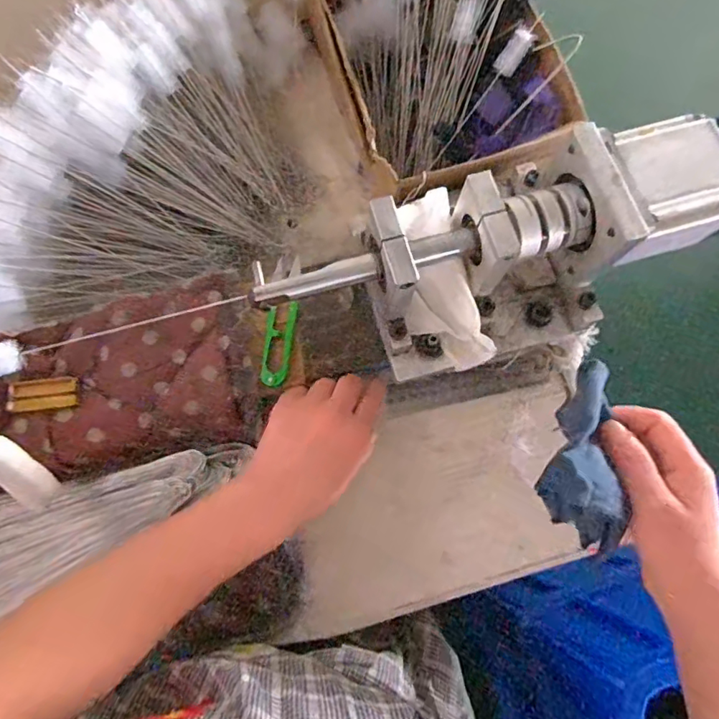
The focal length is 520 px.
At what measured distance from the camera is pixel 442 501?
46.5cm

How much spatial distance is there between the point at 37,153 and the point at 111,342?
161 mm

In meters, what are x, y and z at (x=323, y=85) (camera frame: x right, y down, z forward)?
(-0.039, -0.294, 0.531)

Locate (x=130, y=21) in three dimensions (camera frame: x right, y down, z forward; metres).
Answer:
(-0.195, -0.286, 0.411)

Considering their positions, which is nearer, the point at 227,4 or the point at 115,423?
the point at 115,423

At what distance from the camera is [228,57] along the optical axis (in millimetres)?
465

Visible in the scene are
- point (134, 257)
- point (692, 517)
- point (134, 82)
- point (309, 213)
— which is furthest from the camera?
point (309, 213)

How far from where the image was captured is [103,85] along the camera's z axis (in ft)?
1.273

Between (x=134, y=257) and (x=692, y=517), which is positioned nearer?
(x=692, y=517)

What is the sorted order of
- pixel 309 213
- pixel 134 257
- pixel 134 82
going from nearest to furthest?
pixel 134 82
pixel 134 257
pixel 309 213

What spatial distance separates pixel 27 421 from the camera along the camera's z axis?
40.7 centimetres

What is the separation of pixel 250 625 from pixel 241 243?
32.6 cm

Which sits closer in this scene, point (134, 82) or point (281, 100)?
point (134, 82)

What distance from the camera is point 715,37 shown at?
1.995 meters

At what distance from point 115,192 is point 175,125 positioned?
3.15 inches

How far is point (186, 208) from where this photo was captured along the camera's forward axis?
18.27 inches

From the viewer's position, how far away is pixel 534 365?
48.1cm

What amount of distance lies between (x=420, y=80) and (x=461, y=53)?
0.043 meters

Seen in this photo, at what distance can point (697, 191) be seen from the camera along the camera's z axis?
1.091 ft

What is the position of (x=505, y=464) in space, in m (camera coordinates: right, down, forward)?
(0.126, 0.090, 0.461)

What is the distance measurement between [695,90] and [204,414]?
249.6 centimetres

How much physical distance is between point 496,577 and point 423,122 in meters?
0.414

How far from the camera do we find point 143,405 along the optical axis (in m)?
0.414
